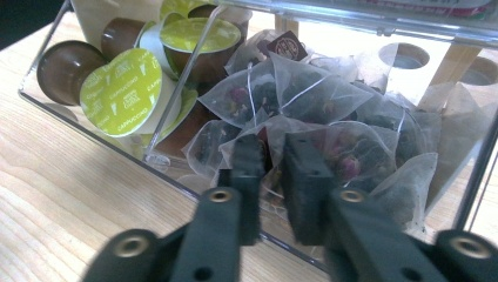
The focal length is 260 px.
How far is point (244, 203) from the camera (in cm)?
7.6
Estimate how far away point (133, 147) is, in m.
0.139
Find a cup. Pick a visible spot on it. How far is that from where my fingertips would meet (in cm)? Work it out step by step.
Where the fingertips would meet: at (268, 155), depth ≈ 11.2 cm
Cup: at (72, 59), depth ≈ 18.2 cm
Ahead = object depth - fingertip depth = 18.2 - 11.2 = 7.0 cm
Right of the fingertips ≈ -13.6 cm
Down from the fingertips ≈ -6.5 cm
Straight-line distance = √(ahead² + right² + down²) = √(7.0² + (-13.6)² + (-6.5)²) = 16.6 cm
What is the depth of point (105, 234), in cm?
18.8
